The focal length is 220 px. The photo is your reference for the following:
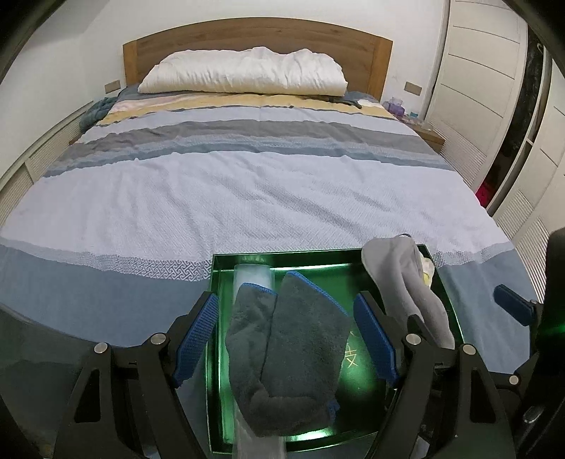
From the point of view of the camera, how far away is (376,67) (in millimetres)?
1004

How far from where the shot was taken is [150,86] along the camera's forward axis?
72.4 centimetres

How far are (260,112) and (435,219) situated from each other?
2.044 feet

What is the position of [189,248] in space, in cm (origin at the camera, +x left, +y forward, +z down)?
(12.5, 27.1, 1.3)

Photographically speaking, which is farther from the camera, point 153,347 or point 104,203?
point 104,203

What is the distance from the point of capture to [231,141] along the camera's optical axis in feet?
1.585

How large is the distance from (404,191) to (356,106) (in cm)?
67.6

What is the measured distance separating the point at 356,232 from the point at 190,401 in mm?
307

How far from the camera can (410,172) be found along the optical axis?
47.1cm

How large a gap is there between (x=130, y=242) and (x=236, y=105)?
69.3 centimetres

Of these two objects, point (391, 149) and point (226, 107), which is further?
point (226, 107)

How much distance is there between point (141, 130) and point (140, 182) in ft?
1.202

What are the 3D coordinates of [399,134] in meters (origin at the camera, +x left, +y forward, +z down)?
(-0.434, 0.667, -0.389)

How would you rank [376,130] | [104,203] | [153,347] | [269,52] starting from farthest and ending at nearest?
[269,52] > [376,130] > [104,203] > [153,347]

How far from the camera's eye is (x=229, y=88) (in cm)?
78.3

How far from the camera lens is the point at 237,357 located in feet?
0.478

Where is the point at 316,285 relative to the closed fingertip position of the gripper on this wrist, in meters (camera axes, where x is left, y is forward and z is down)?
(-0.039, 0.121, 0.020)

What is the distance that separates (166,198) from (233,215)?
0.132 metres

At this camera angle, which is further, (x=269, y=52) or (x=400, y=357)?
(x=269, y=52)

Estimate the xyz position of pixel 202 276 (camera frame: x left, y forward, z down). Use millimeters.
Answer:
(97, 248, 46)

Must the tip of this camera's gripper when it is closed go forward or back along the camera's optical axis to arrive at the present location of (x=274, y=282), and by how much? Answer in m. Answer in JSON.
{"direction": "forward", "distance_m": 0.111}

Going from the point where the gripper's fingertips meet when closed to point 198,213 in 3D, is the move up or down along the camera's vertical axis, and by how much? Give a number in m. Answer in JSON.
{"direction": "up", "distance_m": 0.073}

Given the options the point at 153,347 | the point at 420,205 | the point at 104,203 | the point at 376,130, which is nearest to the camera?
the point at 153,347

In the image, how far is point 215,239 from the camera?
28.6 cm

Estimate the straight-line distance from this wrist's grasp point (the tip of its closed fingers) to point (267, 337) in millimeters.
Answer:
55

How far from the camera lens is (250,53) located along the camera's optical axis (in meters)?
0.776

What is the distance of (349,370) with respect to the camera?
0.621ft
